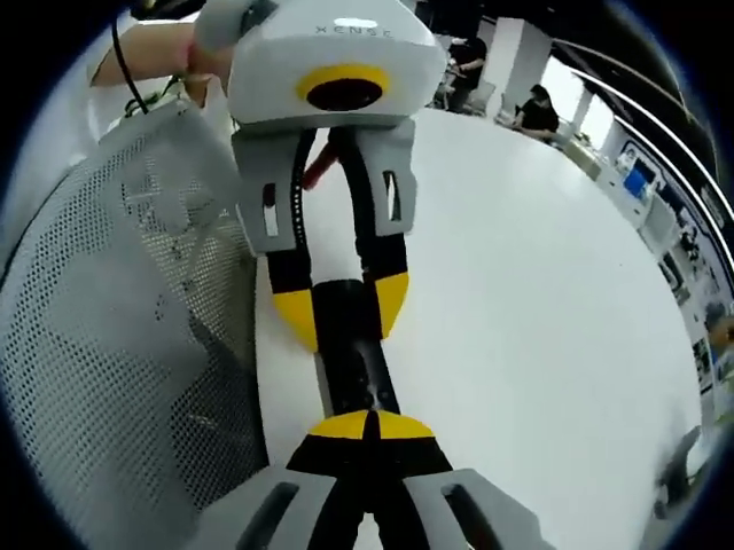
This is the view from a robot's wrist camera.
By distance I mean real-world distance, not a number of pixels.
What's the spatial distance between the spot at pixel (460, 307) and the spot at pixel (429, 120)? Just about 21.1 in.
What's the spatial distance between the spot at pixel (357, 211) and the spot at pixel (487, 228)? Just about 7.3 in.
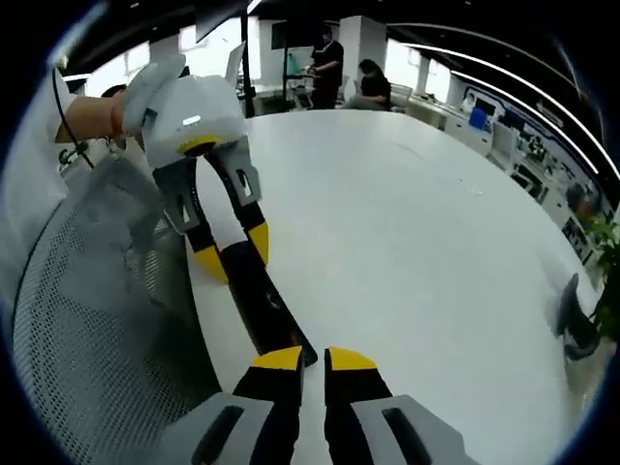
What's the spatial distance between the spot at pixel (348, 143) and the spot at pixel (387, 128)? Just about 11.5 in.
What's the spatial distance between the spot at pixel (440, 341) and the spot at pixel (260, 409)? Just about 7.4 in.
